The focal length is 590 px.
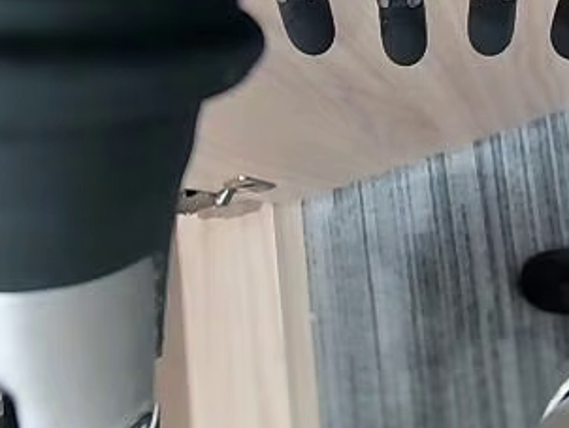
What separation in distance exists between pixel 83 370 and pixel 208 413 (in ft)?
1.942

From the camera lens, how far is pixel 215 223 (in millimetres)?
636

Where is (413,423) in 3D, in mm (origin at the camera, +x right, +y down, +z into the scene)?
(135, 219, 619)

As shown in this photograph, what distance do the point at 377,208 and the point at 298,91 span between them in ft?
1.006

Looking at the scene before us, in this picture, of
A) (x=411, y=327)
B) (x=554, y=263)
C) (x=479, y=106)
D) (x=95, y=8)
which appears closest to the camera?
(x=95, y=8)

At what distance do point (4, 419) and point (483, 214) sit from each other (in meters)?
0.565

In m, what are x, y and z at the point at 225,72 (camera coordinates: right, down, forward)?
(-0.006, -0.015, 0.062)

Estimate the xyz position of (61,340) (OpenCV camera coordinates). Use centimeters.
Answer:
(-2.5, 1.4, 7.4)

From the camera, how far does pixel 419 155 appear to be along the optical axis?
1.943 ft

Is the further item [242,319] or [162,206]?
[242,319]

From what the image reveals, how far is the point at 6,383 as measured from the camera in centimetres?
7.7

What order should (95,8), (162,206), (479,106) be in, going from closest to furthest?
(95,8)
(162,206)
(479,106)

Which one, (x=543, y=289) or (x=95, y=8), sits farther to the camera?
(x=543, y=289)

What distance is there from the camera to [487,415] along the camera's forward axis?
0.589 meters

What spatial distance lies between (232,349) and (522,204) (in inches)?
13.09

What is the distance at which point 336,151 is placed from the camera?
1.645ft

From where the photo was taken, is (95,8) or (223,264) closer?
(95,8)

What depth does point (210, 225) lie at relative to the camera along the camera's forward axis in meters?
0.638

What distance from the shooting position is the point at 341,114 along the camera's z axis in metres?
0.409

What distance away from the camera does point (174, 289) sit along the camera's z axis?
650mm

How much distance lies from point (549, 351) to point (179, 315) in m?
0.379

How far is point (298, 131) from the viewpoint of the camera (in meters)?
0.424

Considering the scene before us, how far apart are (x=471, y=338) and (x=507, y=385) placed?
0.057m
